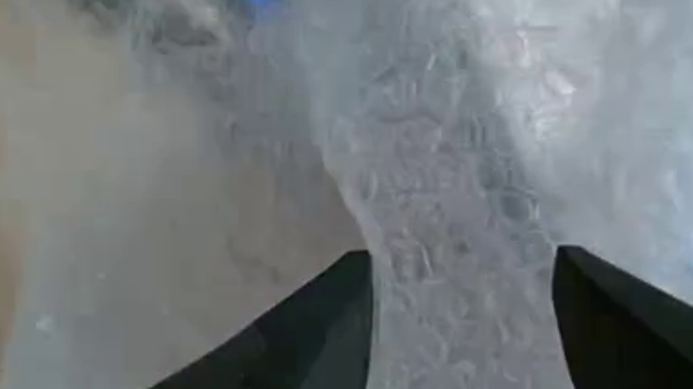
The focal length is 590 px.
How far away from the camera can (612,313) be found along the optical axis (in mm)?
78

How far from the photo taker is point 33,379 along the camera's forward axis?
307mm

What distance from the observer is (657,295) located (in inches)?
3.15

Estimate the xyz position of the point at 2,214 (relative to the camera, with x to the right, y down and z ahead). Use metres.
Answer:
(-0.196, 0.011, 0.358)

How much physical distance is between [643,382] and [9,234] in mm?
366

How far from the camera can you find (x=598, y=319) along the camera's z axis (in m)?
0.082

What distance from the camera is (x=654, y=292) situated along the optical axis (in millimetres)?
82

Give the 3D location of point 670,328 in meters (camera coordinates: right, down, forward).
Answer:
(0.040, 0.017, 0.069)

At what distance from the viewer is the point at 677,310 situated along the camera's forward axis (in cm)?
7.5

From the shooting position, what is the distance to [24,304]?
1.099 ft

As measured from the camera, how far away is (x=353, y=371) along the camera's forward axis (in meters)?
0.088
